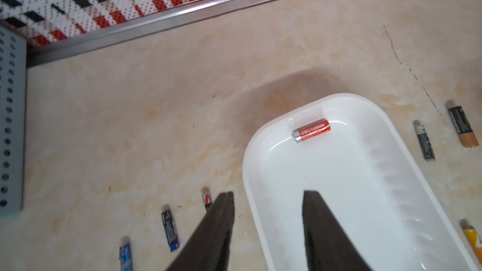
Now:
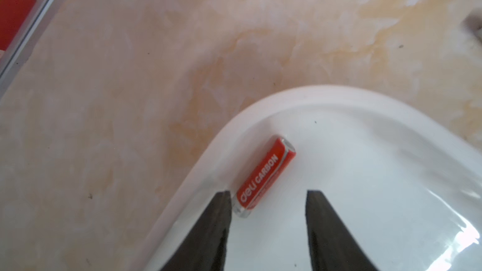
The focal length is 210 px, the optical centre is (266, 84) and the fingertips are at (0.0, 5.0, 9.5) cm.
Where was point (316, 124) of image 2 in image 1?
[341, 125]
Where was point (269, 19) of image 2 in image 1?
[341, 75]
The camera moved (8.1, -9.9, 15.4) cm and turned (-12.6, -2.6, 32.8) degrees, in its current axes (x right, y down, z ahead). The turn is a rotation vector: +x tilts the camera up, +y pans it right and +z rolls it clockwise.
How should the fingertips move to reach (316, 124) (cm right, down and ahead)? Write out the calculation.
In image 1: (341, 125)
Lens distortion: small
Without the rotation = (341, 125) rotated by (12.6, 2.6, -32.8) degrees = (349, 30)
Shift in y = 30 - 124 = -94 px
Pixels from centre = 30 - 84 = -54 px
Depth = (focal length * move down - pixels from centre * move ahead) / shift = (210 * (-9.9) - (-54) * 15.4) / (-94) = (-2079 - (-831.6)) / (-94) = -1247.4 / (-94) = 13.3 cm
Right of the camera = (x - centre x) * depth / focal length = (316 - 266) * 13.3 / 210 = 3.2 cm
Down from the camera = (y - centre y) * depth / focal length = (124 - 84) * 13.3 / 210 = 2.5 cm
From the fingertips = (right, down, depth) - fingertips = (3.2, 2.5, 13.3) - (0.0, 5.0, 9.5) = (3.2, -2.5, 3.8) cm
Between the fingers? no
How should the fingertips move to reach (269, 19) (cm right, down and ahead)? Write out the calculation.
In image 1: (341, 75)
Lens distortion: small
Without the rotation = (341, 75) rotated by (12.6, 2.6, -32.8) degrees = (324, -16)
Shift in x = 324 - 269 = 55 px
Pixels from centre = 324 - 266 = 58 px
Depth = (focal length * move right - pixels from centre * move ahead) / shift = (210 * 8.1 - 58 * 15.4) / 55 = (1701 - 893.2) / 55 = 807.8 / 55 = 14.7 cm
Right of the camera: about 0.2 cm
Down from the camera: about -4.3 cm
From the fingertips = (right, down, depth) - fingertips = (0.2, -4.3, 14.7) - (0.0, 5.0, 9.5) = (0.2, -9.3, 5.2) cm
Between the fingers? no
